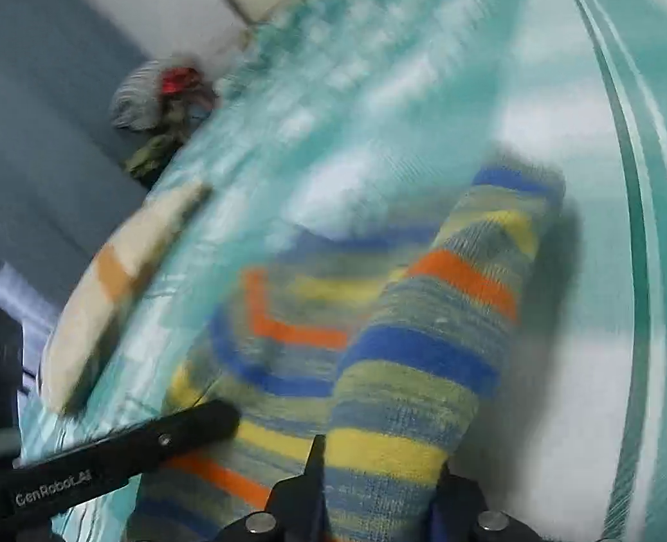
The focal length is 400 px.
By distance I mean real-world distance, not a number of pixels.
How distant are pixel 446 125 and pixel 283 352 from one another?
21.4 centimetres

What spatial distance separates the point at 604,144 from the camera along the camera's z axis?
0.173m

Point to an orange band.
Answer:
(123, 289)

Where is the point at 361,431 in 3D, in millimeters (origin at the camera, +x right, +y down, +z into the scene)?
(6, 38, 88)

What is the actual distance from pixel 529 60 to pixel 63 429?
2.343 ft

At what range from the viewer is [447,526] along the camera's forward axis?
67mm

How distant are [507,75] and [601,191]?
0.200 meters

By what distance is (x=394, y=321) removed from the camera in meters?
0.102

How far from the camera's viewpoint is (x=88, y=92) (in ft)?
5.767

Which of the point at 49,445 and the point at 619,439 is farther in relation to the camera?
the point at 49,445

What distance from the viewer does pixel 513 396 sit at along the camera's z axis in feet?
0.406

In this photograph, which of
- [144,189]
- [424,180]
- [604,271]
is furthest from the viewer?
[144,189]

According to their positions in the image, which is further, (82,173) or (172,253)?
(82,173)

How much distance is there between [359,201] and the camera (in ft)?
0.937

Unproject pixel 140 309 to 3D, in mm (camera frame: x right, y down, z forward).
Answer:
(-246, 39, 461)

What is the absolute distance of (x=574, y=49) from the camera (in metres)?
0.271

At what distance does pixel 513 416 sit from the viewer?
119 mm

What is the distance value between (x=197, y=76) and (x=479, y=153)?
2196 millimetres
